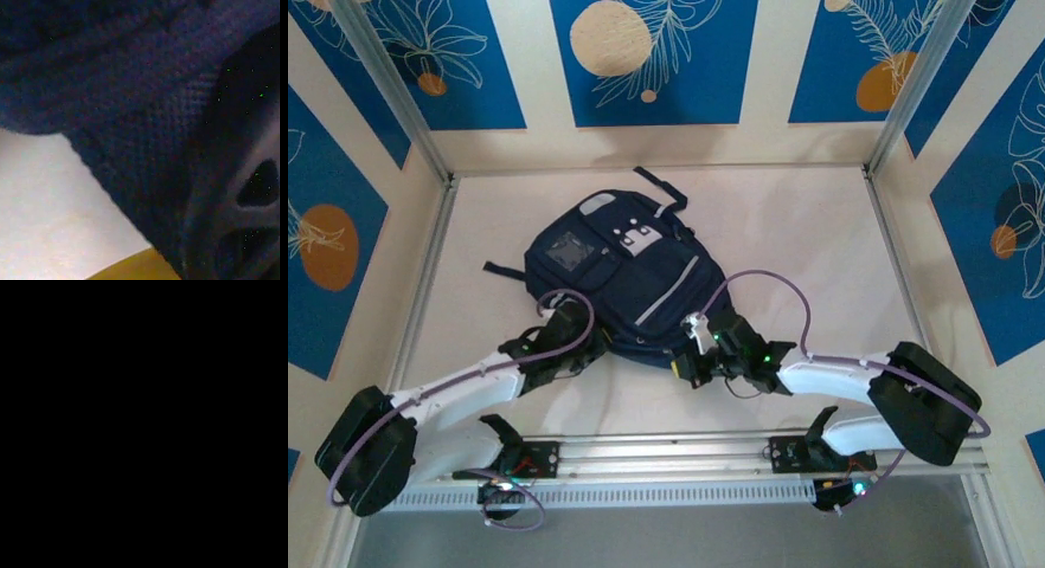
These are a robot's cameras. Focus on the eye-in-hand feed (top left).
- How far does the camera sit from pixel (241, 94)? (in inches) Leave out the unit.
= 2.1
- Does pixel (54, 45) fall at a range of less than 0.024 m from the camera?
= No
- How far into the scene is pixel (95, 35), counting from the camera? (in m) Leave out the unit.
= 0.051
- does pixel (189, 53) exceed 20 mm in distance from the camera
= Yes
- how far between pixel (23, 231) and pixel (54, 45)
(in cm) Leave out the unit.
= 8.4
